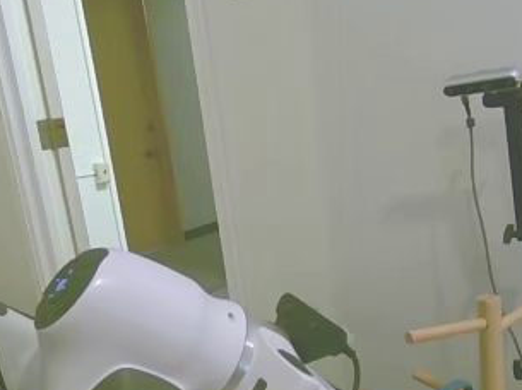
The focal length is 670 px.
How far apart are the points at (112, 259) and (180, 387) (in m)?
0.102
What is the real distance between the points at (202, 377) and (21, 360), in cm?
15.7
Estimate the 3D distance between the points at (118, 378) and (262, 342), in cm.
11.2
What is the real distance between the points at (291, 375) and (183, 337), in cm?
8.1
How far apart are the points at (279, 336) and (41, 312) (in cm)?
18.0
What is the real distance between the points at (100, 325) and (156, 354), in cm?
4.5
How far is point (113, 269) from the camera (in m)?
0.458
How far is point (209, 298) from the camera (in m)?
0.510
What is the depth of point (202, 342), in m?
0.485
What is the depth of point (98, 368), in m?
0.454
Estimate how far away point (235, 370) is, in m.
0.497
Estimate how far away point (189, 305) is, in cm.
48.1
